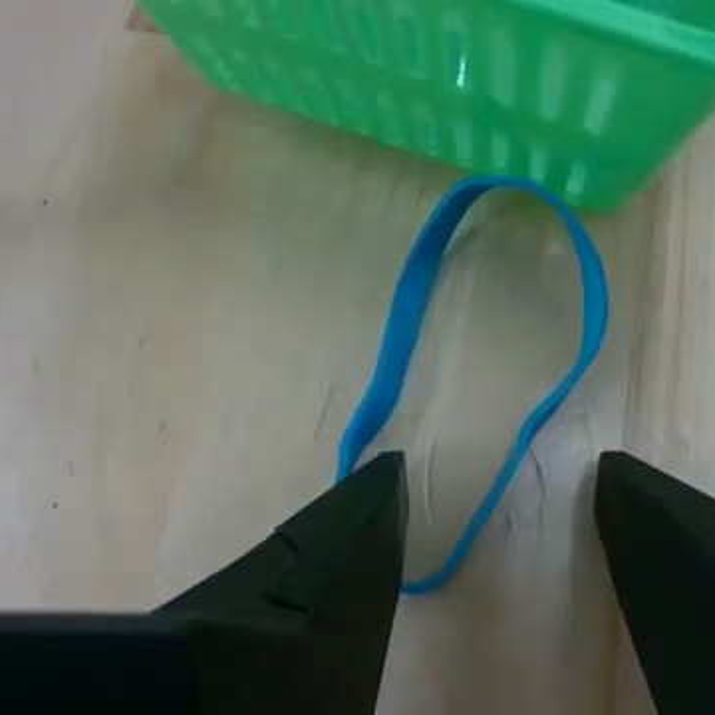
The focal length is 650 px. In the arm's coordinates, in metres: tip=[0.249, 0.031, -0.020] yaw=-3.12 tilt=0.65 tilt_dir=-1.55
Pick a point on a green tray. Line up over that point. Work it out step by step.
Green tray: at (501, 80)
Where the gripper would land: (505, 476)
Gap right in the image: about -0.003 m
Gap up in the image: about 0.050 m
Image right, in the arm's axes = (cos(yaw), sin(yaw)) = (cos(-3.12), sin(-3.12)) = (-1.000, -0.022)
Image up, in the arm's axes = (-sin(yaw), cos(yaw)) = (0.022, -1.000)
Move = gap right * image right + gap up * image up = -0.003 * (-1.000, -0.022) + 0.050 * (0.022, -1.000) = (0.004, -0.050) m
Goal = tip + move = (0.249, 0.031) + (0.004, -0.050) = (0.253, -0.019) m
Distance to move = sqrt(0.004^2 + (-0.050)^2) = 0.050 m
Already lined up (within 0.02 m)? 0.050 >= 0.02, so no
